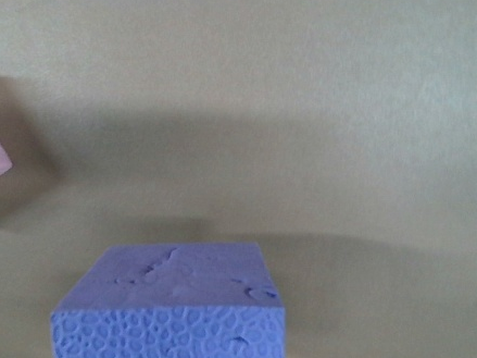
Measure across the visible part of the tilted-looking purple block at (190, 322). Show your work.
Actual span ≈ 5.9 cm
Edge pixels: (51, 322), (284, 322)
Span in pixels = 284 - 51 = 233 px
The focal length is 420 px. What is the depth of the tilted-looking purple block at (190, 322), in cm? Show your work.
Distance = focal length * actual span / span in pixels = 420 * 5.9 / 233 = 10.6 cm
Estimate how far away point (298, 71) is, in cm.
19.9
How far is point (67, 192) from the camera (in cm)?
23.0
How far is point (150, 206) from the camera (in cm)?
22.3
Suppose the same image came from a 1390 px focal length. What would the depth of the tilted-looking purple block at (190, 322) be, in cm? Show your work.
Distance = focal length * actual span / span in pixels = 1390 * 5.9 / 233 = 35.2 cm
